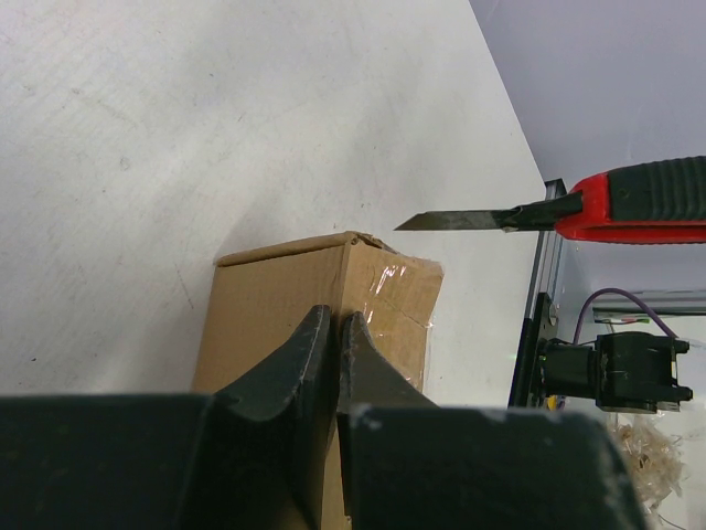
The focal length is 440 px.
Am I, at my fingertips, closer than 1.8 cm to the box located at (266, 289)? Format: JSON
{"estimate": false}
Right or left: which way to slide the gripper toward the red-and-black utility knife located at (645, 203)? Format: JSON
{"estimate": "right"}
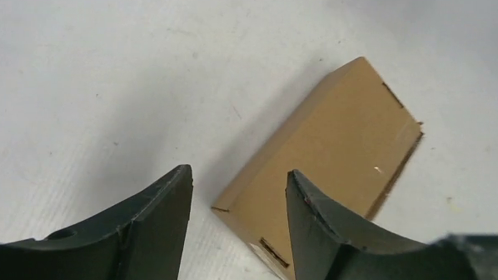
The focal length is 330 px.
Am I, at my fingertips, closer than 21 cm to the box located at (351, 136)? Format: JSON
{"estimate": true}
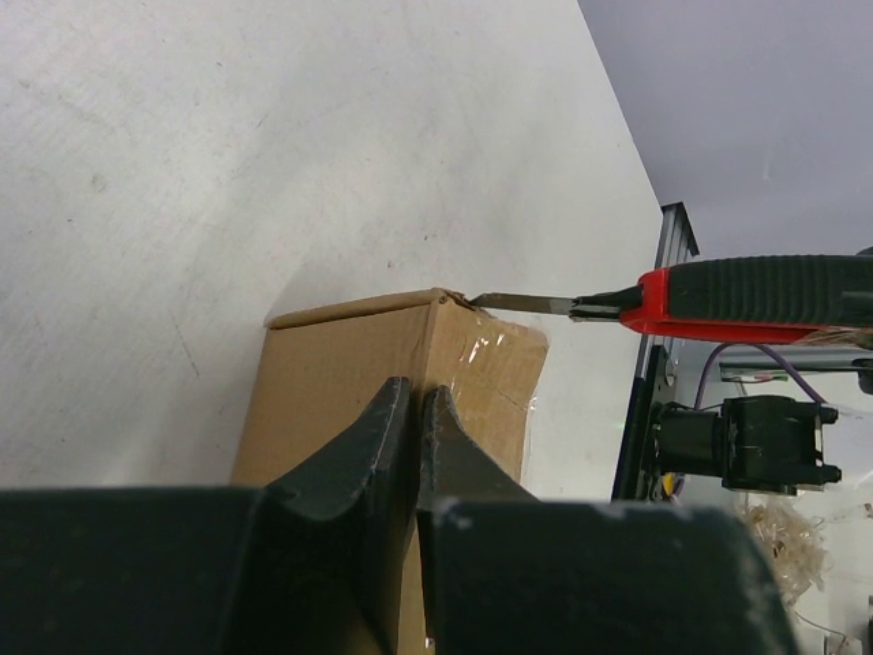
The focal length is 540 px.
Am I, at my fingertips, closer than 20 cm to the red-and-black utility knife located at (793, 299)? Format: JSON
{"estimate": true}
